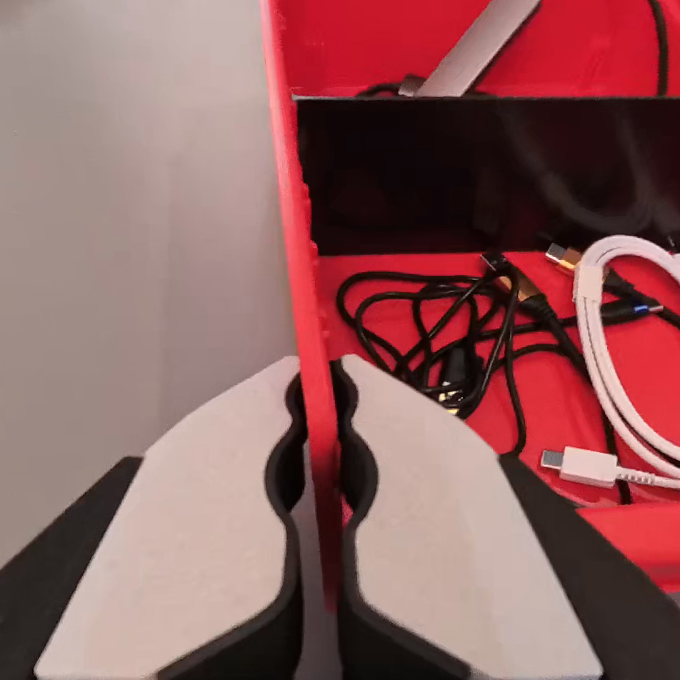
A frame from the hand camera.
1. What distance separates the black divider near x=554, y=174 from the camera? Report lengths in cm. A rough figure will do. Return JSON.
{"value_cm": 23}
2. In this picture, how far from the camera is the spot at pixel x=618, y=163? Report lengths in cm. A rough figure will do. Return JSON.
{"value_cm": 23}
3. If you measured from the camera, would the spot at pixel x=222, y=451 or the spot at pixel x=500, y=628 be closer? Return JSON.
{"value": "spot at pixel x=500, y=628"}
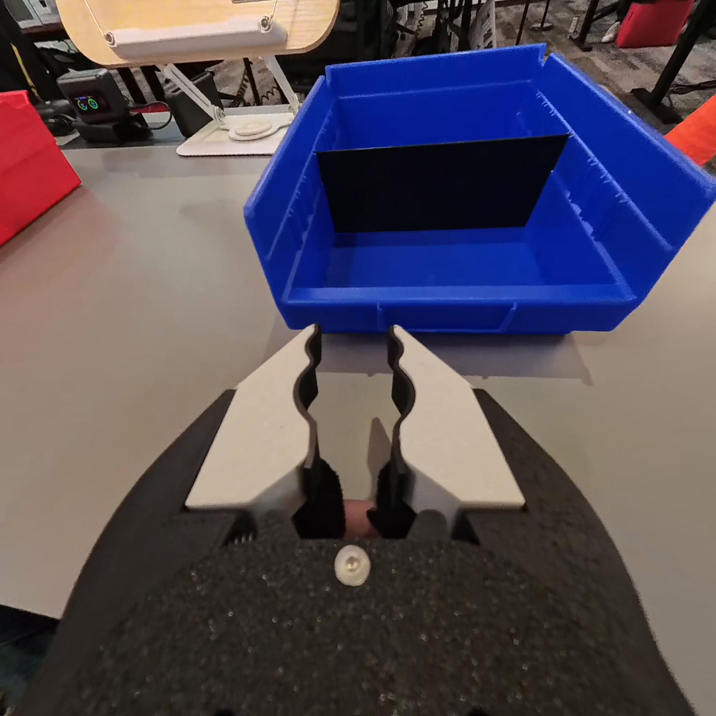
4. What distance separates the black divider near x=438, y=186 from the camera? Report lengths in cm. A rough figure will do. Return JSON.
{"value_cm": 26}
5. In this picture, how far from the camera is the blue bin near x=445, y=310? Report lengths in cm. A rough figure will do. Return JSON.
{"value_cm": 18}
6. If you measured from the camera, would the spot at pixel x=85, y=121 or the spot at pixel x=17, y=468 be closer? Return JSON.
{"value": "spot at pixel x=17, y=468"}
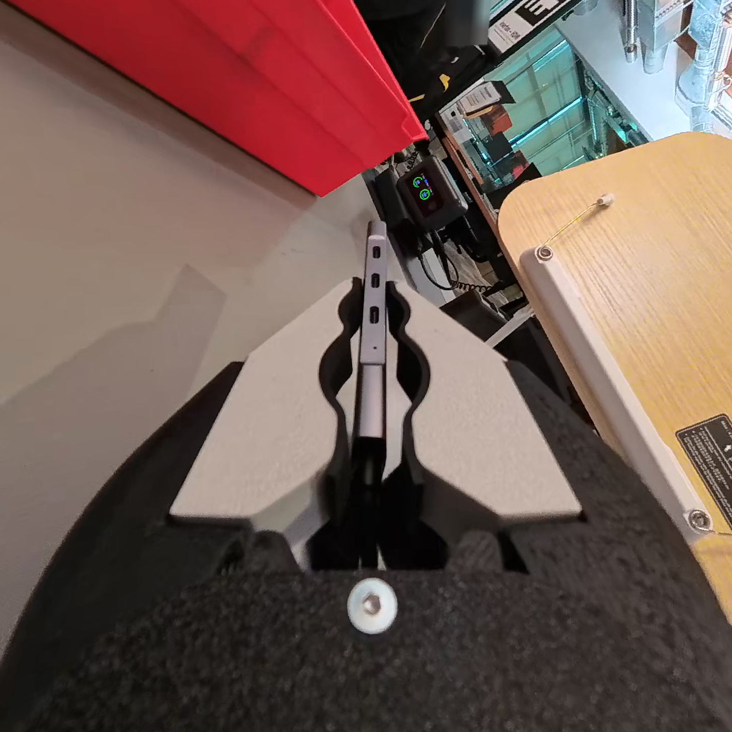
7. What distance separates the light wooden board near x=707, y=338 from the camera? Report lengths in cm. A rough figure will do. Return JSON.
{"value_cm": 29}
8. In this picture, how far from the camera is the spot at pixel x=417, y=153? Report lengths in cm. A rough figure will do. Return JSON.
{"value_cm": 246}
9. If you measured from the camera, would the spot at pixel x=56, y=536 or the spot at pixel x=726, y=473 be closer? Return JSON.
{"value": "spot at pixel x=56, y=536"}
